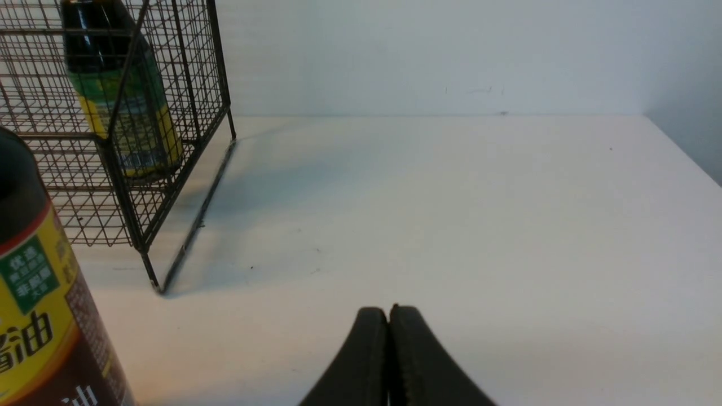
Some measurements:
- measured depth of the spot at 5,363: 155 millimetres
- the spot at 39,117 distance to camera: 540 millimetres
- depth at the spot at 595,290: 328 millimetres
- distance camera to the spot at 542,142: 495 millimetres
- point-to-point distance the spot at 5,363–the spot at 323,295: 188 millimetres
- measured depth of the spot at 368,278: 337 millimetres
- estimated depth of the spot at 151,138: 360 millimetres
